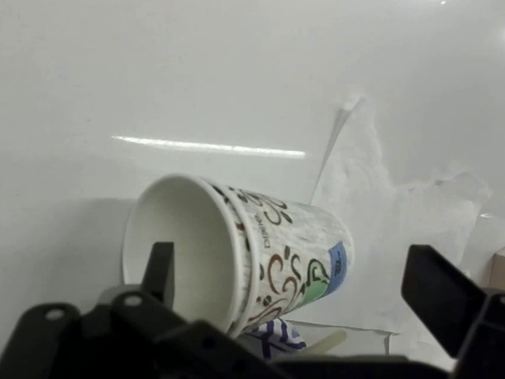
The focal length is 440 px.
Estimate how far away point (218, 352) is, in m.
0.088
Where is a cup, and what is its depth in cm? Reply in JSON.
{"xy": [278, 253], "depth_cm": 20.7}
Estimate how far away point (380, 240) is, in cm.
39.0
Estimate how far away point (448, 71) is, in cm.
39.1
